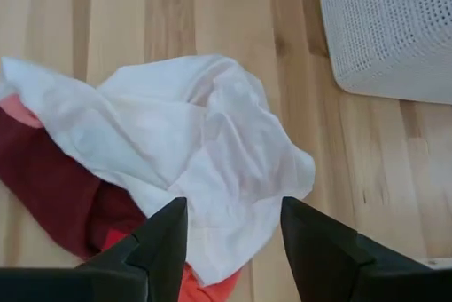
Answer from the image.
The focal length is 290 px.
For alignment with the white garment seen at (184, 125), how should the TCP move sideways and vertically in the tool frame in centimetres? 2.7 centimeters to the left; 0.3 centimeters up
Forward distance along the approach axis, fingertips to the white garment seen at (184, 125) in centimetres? Approx. 12.4 centimeters
